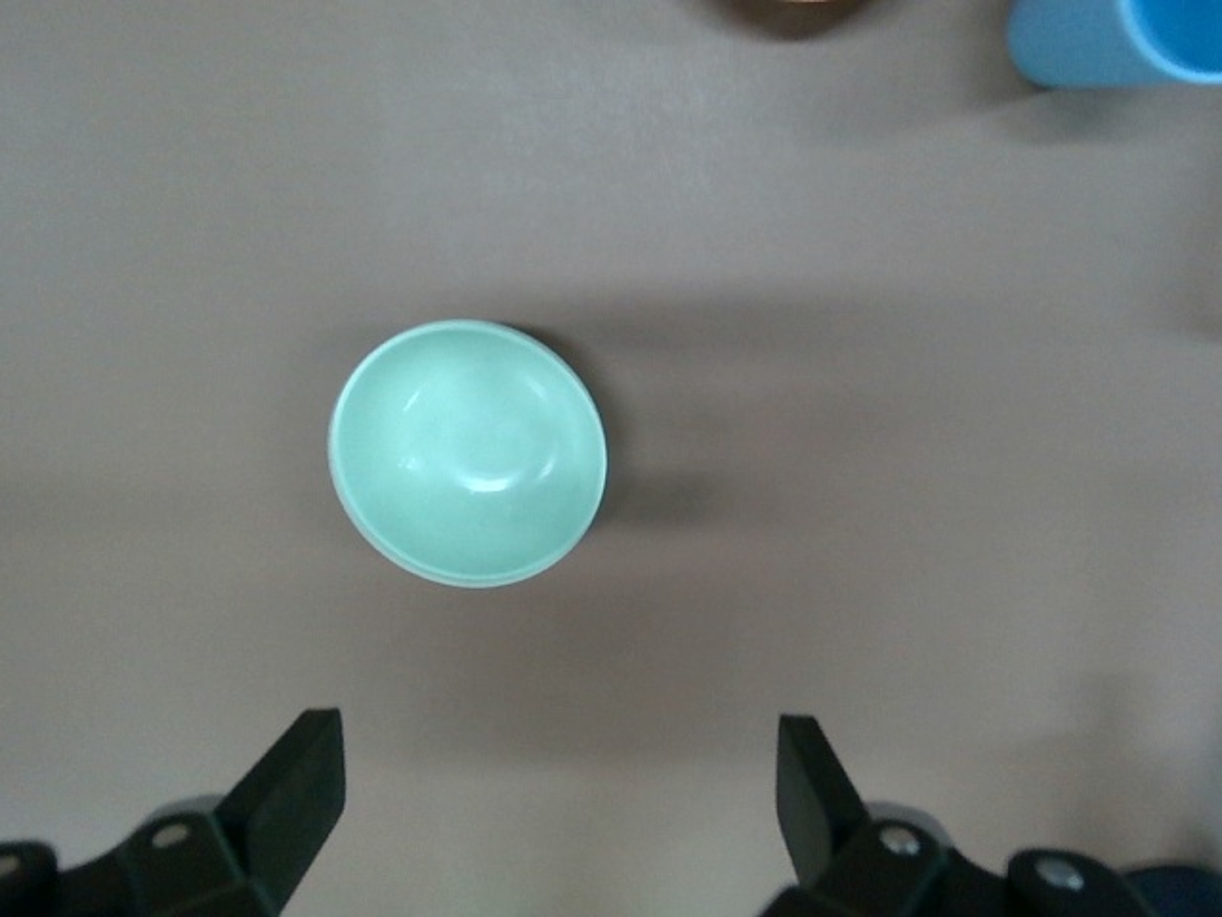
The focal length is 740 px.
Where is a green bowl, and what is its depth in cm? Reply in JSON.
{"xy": [468, 444], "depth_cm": 40.3}
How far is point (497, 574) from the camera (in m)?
0.382
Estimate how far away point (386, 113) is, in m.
0.357
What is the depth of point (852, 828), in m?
0.112
